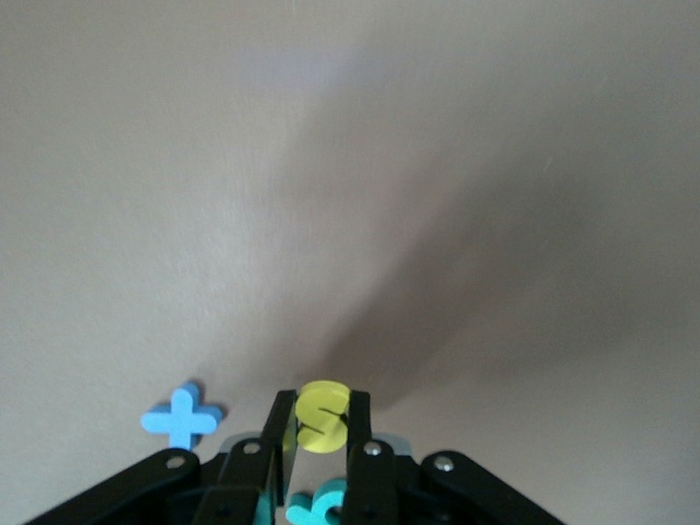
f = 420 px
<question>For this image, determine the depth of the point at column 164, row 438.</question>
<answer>17.9 cm</answer>
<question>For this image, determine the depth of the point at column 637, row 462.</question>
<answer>18.0 cm</answer>
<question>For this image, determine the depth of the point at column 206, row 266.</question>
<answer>16.9 cm</answer>
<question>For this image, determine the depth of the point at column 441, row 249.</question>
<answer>16.8 cm</answer>
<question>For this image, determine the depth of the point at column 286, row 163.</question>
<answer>16.3 cm</answer>
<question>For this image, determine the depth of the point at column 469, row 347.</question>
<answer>17.3 cm</answer>
